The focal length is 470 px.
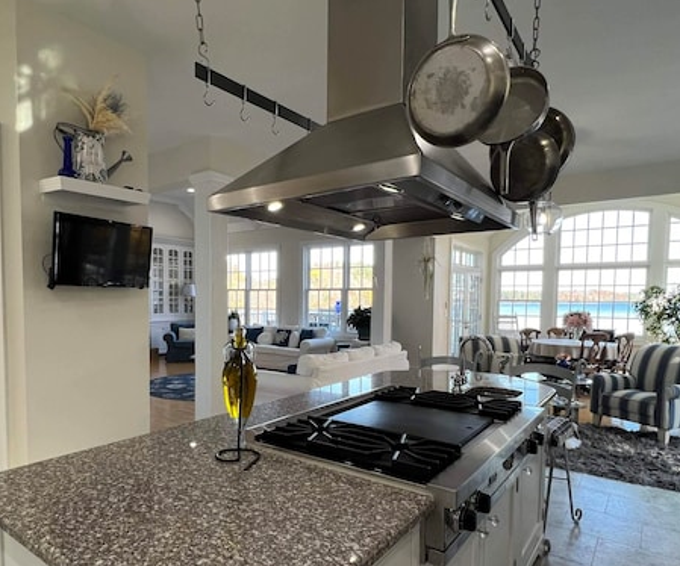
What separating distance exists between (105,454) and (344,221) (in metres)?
1.29

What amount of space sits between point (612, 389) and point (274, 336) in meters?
5.65

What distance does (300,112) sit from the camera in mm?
3797

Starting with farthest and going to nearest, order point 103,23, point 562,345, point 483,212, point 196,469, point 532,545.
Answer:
1. point 562,345
2. point 103,23
3. point 532,545
4. point 483,212
5. point 196,469

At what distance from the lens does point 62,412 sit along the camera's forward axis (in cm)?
244

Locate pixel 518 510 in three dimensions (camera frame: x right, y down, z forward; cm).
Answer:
(75, 96, 189)

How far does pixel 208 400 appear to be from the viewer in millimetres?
4177

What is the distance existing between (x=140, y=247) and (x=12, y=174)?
66 cm

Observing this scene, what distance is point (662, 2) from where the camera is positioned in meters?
2.36

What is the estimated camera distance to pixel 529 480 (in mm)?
2004

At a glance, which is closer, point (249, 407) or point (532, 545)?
point (249, 407)

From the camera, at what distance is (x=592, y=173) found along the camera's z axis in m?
4.86

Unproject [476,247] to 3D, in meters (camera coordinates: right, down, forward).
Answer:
(2.69, -0.66, 9.38)

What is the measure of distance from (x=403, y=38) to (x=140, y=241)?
184cm

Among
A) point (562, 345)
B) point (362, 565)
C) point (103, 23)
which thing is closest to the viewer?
point (362, 565)

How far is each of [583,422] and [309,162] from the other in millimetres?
5036

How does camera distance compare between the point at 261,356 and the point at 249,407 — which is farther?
the point at 261,356

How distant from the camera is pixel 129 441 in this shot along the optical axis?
1574mm

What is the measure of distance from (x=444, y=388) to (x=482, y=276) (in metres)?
7.61

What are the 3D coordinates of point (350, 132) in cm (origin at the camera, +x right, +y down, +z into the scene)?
(4, -47, 156)

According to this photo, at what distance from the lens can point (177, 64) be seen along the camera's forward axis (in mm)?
3118

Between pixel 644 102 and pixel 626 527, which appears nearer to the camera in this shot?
pixel 626 527

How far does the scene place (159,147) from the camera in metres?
4.77
